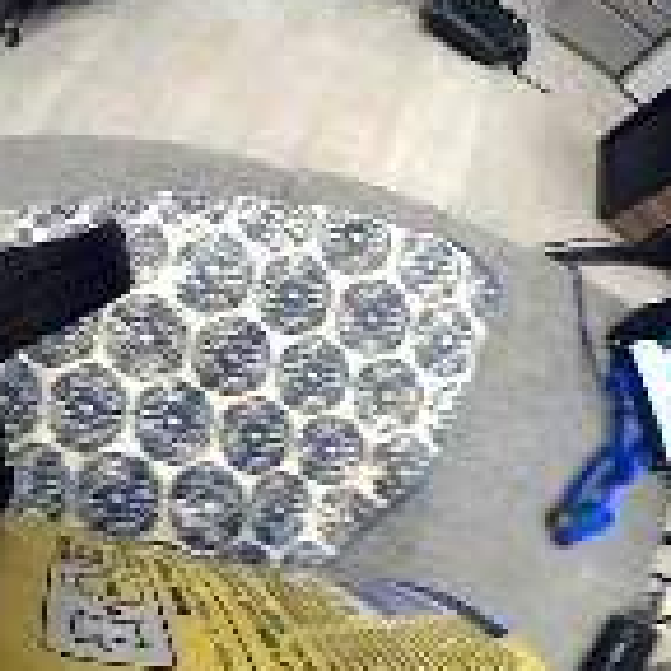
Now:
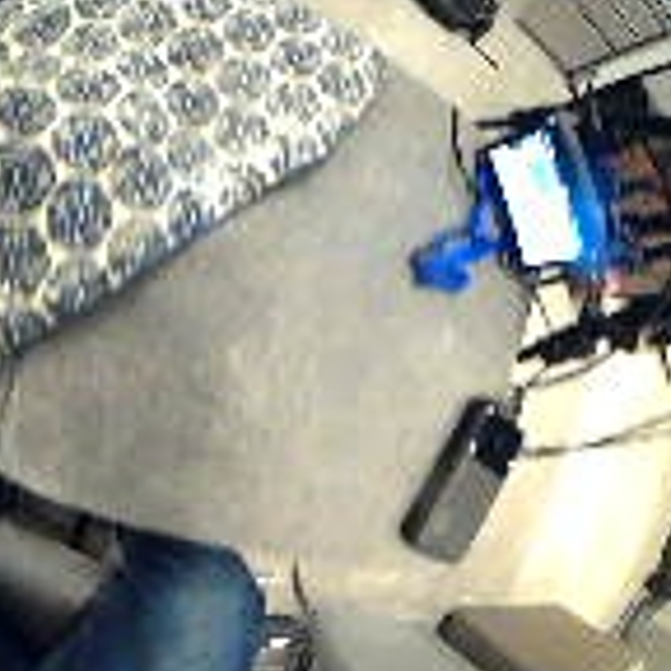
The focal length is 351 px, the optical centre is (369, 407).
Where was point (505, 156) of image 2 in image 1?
[652, 356]
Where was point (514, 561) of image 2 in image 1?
hidden
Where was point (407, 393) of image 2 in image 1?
[546, 645]
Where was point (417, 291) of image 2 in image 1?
[557, 550]
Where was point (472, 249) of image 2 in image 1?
[615, 475]
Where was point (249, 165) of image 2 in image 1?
[354, 494]
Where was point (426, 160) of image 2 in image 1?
[554, 379]
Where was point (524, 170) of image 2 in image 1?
out of view
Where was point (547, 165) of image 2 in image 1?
out of view
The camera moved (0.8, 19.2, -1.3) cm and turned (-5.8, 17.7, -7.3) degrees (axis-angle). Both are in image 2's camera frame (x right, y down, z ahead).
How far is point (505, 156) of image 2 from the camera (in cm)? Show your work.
Match in image 1: (652, 356)
Lens distortion: too large to triangulate
Depth: about 26.9 cm
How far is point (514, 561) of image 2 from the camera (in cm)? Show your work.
Match in image 1: hidden, so can't triangulate
Depth: about 133.6 cm
